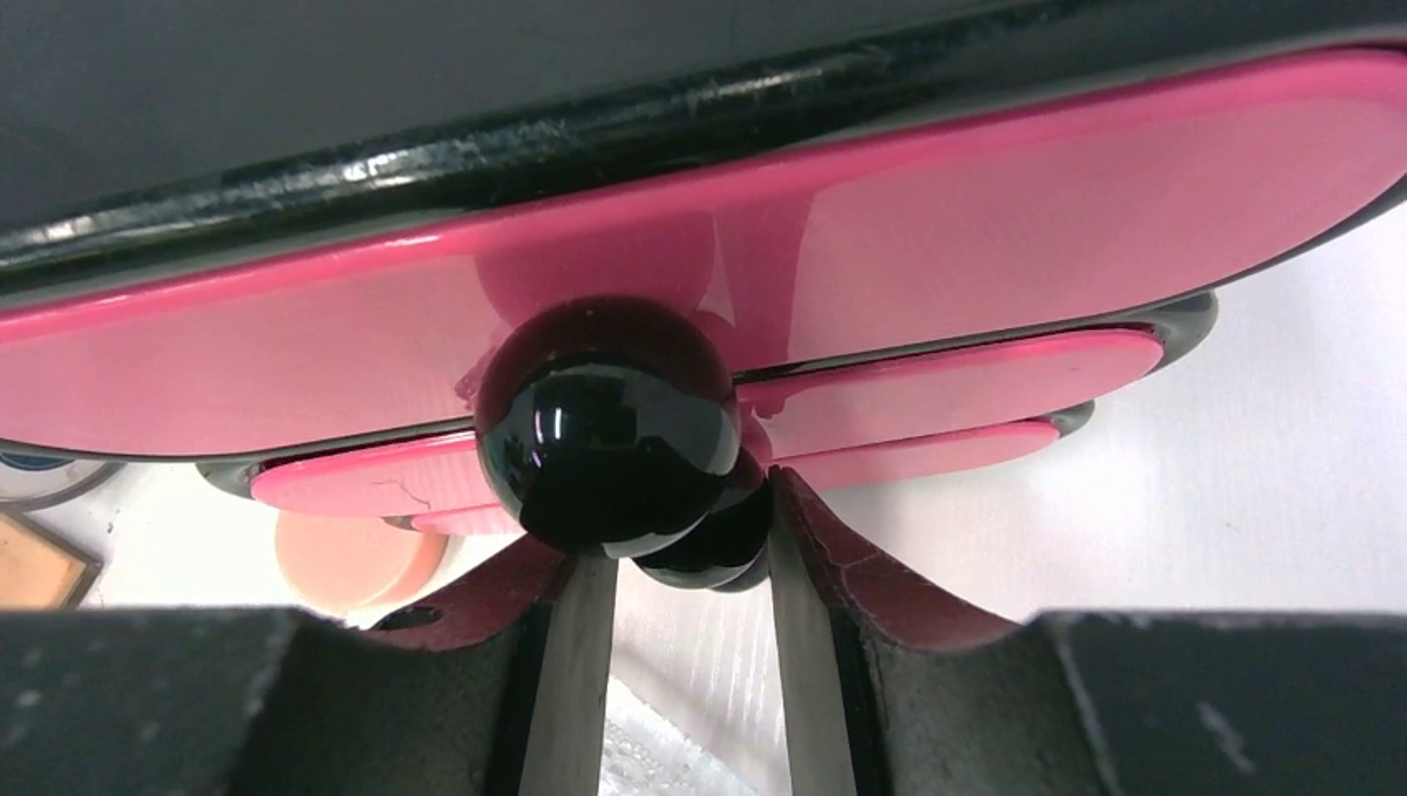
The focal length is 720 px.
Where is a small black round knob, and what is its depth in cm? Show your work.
Pixel: (603, 402)
Endpoints: (477, 427), (737, 427)
Apparent size = 737 - 477 = 260 px
True size ≈ 3.0 cm
Distance from the camera = focal length × true size / apparent size = 720 × 3.0 / 260 = 8.3 cm
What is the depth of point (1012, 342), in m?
0.115
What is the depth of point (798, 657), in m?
0.101
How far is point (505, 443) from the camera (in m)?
0.079
